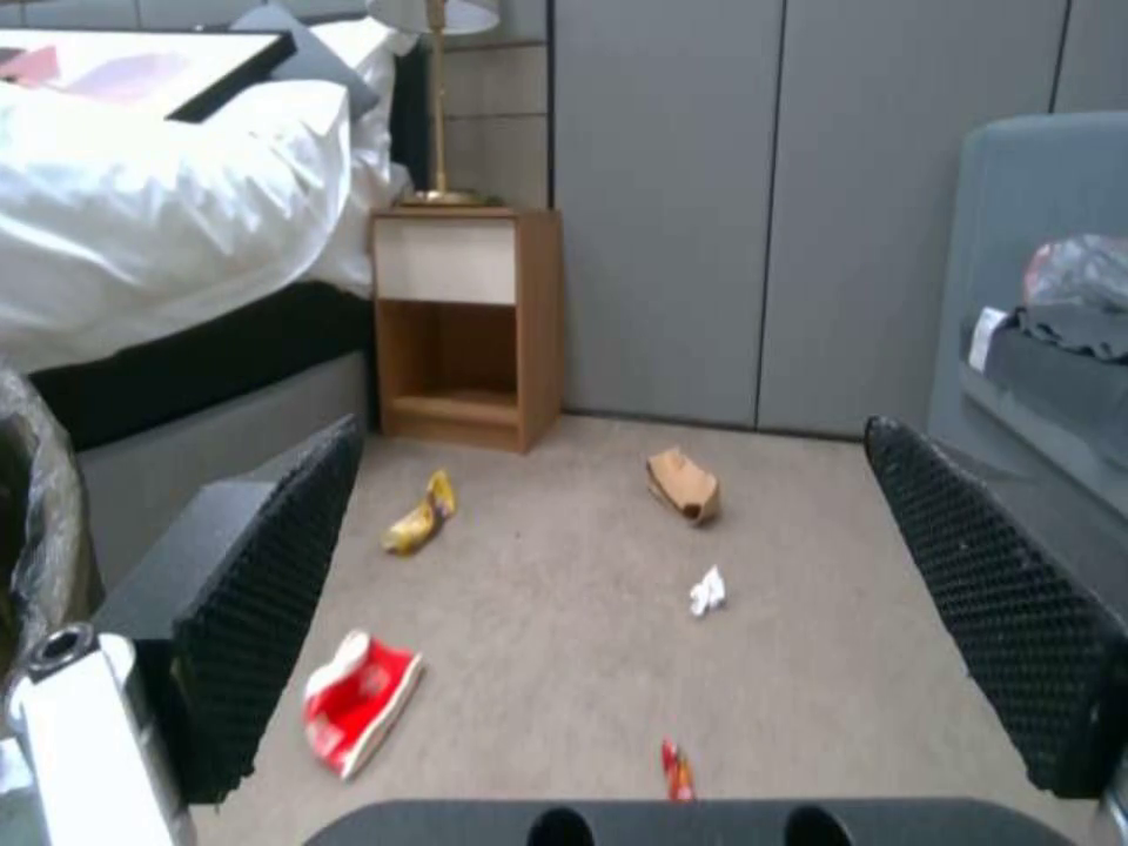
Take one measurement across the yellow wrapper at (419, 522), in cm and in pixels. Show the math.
Actual span ≈ 15.5 cm
Edges: (394, 553), (451, 485)
Span in pixels = √((451 − 394)² + (553 − 485)²) = 89 px
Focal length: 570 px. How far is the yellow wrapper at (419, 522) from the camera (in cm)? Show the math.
Depth = focal length × actual span / span in pixels = 570 × 15.5 / 89 = 99.3 cm
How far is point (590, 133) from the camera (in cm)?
146.4
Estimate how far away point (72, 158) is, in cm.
69.7
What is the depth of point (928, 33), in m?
1.22
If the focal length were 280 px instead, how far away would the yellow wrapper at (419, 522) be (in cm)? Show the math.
Depth = focal length × actual span / span in pixels = 280 × 15.5 / 89 = 48.8 cm
